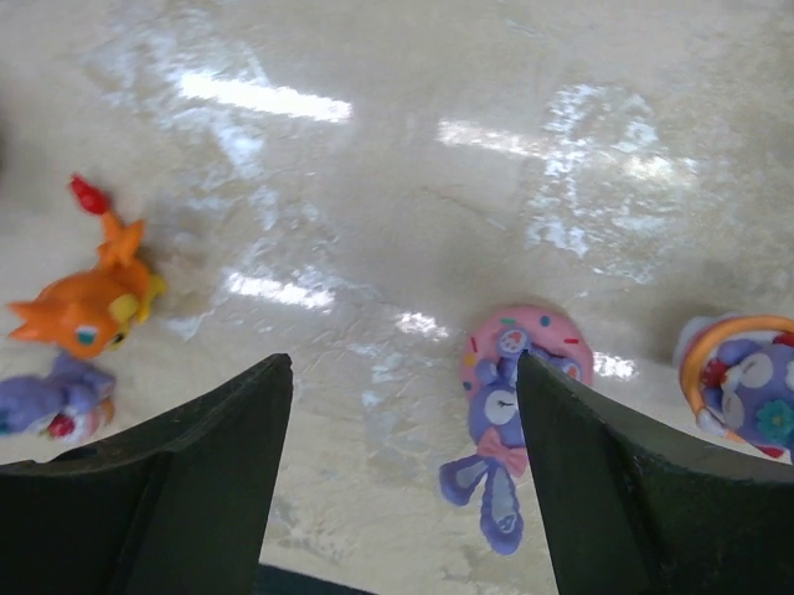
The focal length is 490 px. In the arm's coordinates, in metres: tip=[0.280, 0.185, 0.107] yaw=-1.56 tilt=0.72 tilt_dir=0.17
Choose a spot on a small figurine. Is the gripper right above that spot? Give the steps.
Small figurine: pixel (83, 315)
Going straight down, the gripper lands at: (433, 308)
Gap right in the picture ≈ -0.148 m
Gap up in the picture ≈ 0.004 m
Picture right, in the arm's axes = (cos(yaw), sin(yaw)) = (cos(-1.56), sin(-1.56)) = (0.011, -1.000)
Picture up, in the arm's axes = (-sin(yaw), cos(yaw)) = (1.000, 0.011)
Move = gap right × picture right + gap up × picture up = -0.148 × (0.011, -1.000) + 0.004 × (1.000, 0.011) = (0.002, 0.148) m
Target = tip + move = (0.280, 0.185) + (0.002, 0.148) = (0.282, 0.333) m
Distance to move = √(0.002² + 0.148²) = 0.148 m
Lined up (within 0.02 m)? 0.148 ≥ 0.02, so no
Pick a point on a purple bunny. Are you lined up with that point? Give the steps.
Purple bunny: pixel (76, 387)
Going straight down, the gripper lands at: (433, 308)
Gap right in the picture ≈ -0.191 m
Gap up in the picture ≈ -0.044 m
Picture right, in the arm's axes = (cos(yaw), sin(yaw)) = (cos(-1.56), sin(-1.56)) = (0.011, -1.000)
Picture up, in the arm's axes = (-sin(yaw), cos(yaw)) = (1.000, 0.011)
Move = gap right × picture right + gap up × picture up = -0.191 × (0.011, -1.000) + (-0.044) × (1.000, 0.011) = (-0.046, 0.191) m
Target = tip + move = (0.280, 0.185) + (-0.046, 0.191) = (0.234, 0.376) m
Distance to move = √((-0.046)² + 0.191²) = 0.196 m
Lined up (within 0.02 m)? 0.196 ≥ 0.02, so no
